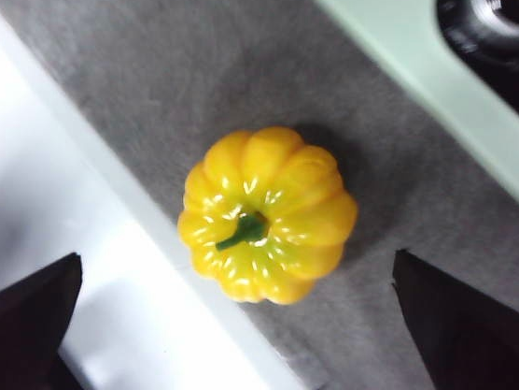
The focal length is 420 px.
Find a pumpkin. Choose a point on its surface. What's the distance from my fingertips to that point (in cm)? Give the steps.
Where the fingertips would meet: pixel (240, 265), depth ~ 12.3 cm
Pumpkin: pixel (266, 211), depth ~ 18.1 cm
Ahead = object depth - fingertip depth = 18.1 - 12.3 = 5.8 cm
Right of the fingertips ~ 1.2 cm
Down from the fingertips ~ -0.9 cm
Distance = sqrt(ahead**2 + right**2 + down**2) = sqrt(5.8**2 + 1.2**2 + (-0.9)**2) = 6.0 cm
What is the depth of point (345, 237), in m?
0.18
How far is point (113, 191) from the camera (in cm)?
26.7
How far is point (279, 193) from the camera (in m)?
0.18
